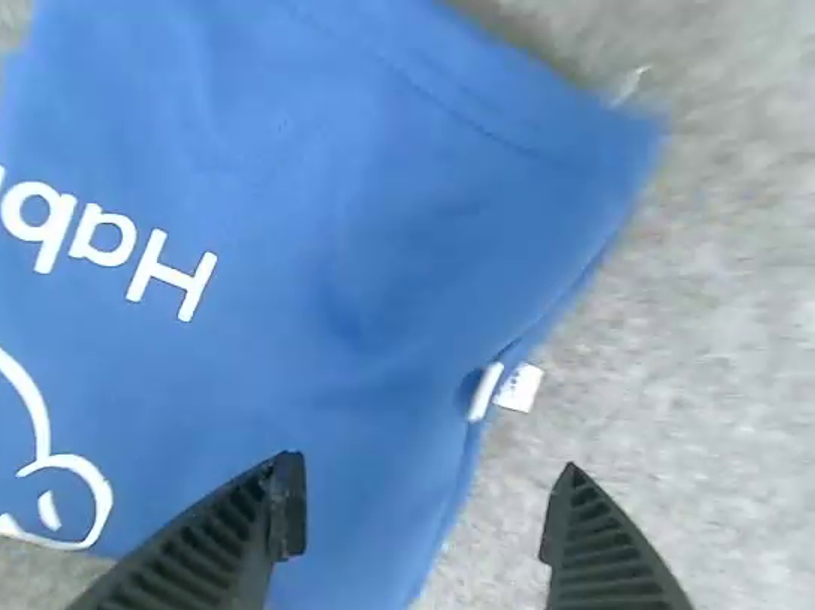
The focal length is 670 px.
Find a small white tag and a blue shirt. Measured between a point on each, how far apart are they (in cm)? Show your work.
Small white tag: pixel (518, 395), depth ≈ 19.7 cm
Blue shirt: pixel (257, 230), depth ≈ 17.2 cm
Gap across the image ≈ 8.5 cm
Depth gap = 19.7 - 17.2 = 2.5 cm
Straight-line distance = √(gap across the image² + depth gap²) = √(8.5² + 2.5²) = 8.9 cm
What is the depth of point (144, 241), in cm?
16.7
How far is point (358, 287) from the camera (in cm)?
18.0
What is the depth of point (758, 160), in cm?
22.0
